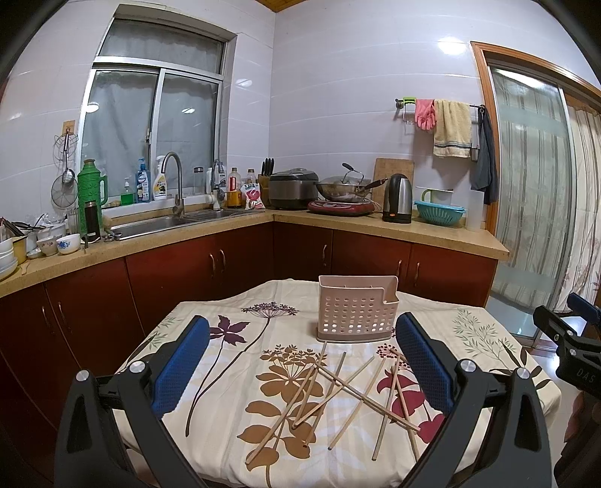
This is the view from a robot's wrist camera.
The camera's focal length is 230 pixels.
Q1. How far off is the surface at 396,222 from the surface at 463,224, in millimetres? Just the number.
A1. 479

Q2. What distance is the surface at 397,126 from the camera at, in millimetres? Just the number.
A2. 1223

Q3. I need to know which is nearer the camera, the surface at 257,359 or the surface at 396,222.
A3. surface at 257,359

Q4. At what distance from the camera does the surface at 406,131 appear, in millimetres? Just the number.
A4. 1198

Q5. the depth at the surface at 463,224, in millimetres? Just the number.
A5. 1068

Q6. Range to the surface at 453,227, in millimetres? Just the number.
A6. 1004

